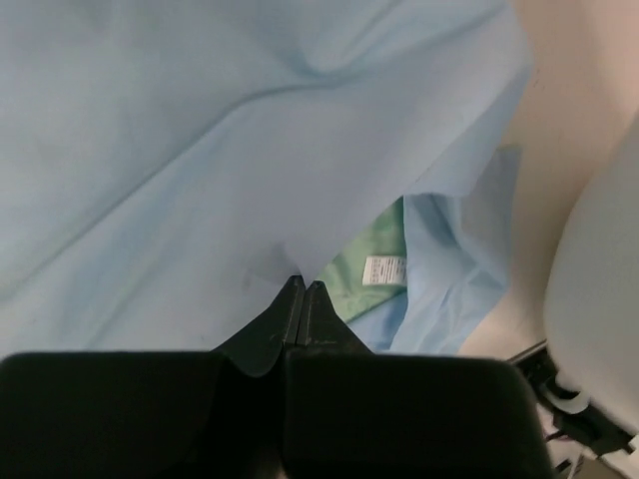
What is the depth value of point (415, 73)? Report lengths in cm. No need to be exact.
29 cm
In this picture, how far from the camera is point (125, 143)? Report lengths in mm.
261 mm
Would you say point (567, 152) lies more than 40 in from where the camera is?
No
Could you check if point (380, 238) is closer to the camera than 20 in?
Yes
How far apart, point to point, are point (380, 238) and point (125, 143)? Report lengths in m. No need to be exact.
0.23 m
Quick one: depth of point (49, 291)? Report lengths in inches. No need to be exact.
11 in
